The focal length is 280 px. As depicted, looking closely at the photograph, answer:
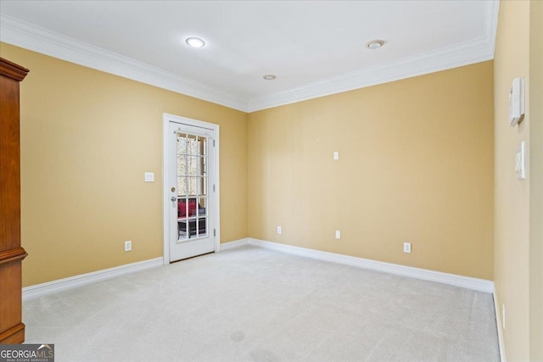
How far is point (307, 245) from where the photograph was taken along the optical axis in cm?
445

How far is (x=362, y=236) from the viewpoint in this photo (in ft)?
12.6

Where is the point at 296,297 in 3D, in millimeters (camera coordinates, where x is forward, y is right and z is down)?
(2834, 252, 1169)

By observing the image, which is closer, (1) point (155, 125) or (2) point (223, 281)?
(2) point (223, 281)

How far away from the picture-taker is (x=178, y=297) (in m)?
2.82

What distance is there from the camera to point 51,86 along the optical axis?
2.93 m

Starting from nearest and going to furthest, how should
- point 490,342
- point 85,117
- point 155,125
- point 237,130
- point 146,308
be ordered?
point 490,342
point 146,308
point 85,117
point 155,125
point 237,130

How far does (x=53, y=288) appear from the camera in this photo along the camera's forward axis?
2.94 m

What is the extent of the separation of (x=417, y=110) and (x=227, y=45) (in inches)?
92.8

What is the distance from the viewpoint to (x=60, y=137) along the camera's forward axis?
9.84 ft

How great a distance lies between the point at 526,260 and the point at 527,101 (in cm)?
54

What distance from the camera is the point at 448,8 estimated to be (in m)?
2.46

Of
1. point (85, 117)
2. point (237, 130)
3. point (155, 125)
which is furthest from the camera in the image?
point (237, 130)

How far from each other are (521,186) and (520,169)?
0.30ft

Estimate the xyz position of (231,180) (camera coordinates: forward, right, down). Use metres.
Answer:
(5.00, -0.71, -0.02)

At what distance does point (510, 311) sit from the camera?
55.7 inches

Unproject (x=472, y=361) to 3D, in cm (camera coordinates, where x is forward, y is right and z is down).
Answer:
(182, 130, 117)

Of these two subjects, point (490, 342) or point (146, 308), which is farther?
point (146, 308)

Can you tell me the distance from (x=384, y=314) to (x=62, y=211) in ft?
11.1

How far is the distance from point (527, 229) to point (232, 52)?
3.19 m

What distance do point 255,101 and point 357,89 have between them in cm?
191

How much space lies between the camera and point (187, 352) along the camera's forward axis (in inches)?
75.6

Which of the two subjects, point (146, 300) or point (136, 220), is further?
point (136, 220)
